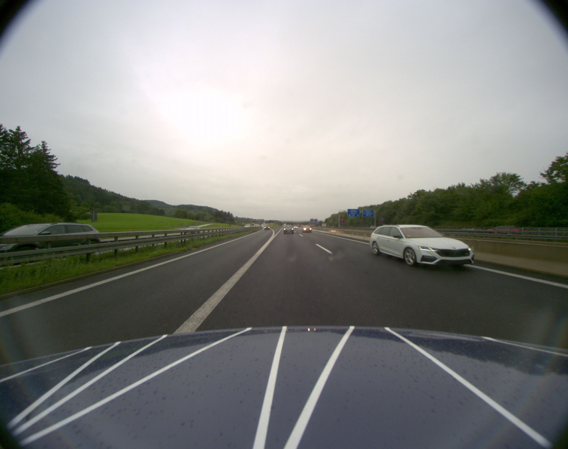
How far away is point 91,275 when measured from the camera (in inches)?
270

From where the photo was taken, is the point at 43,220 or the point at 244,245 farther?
the point at 43,220

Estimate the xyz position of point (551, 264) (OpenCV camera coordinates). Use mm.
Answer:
(7412, 1041, 5549)

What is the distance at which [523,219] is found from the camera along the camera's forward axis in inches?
1451

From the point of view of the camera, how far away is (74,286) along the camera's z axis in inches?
240

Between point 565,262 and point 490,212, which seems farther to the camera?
point 490,212

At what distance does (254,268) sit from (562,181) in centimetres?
5656

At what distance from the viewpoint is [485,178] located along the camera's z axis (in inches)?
1982

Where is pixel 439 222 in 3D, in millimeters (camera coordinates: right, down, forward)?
(44799, -1238, 57891)

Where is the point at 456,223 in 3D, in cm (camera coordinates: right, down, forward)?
(4518, -77, 5271)

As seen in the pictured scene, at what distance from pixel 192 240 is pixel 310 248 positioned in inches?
410

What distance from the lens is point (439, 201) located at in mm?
56360

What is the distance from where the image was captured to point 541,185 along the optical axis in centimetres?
3866

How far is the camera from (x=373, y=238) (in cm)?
986

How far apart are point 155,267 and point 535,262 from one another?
13232 millimetres

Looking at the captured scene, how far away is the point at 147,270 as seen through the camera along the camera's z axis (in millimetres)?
7841

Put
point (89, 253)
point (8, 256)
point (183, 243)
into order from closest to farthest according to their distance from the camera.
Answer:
point (8, 256)
point (89, 253)
point (183, 243)

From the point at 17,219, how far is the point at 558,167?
251 feet

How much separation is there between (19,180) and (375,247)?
56150mm

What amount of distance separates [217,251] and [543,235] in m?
30.7

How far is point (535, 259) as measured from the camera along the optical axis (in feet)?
19.4

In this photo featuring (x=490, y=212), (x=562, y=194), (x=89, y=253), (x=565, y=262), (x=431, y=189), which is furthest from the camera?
(x=431, y=189)
